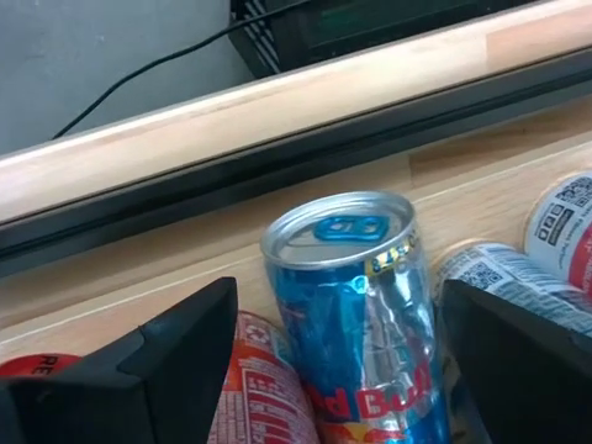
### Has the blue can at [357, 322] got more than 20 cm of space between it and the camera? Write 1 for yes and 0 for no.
0

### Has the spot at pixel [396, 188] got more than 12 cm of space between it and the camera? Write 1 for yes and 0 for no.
1

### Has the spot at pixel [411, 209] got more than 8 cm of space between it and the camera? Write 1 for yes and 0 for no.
1

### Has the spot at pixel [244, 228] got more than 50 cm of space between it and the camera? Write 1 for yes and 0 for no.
0

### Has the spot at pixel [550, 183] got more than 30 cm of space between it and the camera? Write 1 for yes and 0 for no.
0

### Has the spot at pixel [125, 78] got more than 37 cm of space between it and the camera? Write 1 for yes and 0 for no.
1

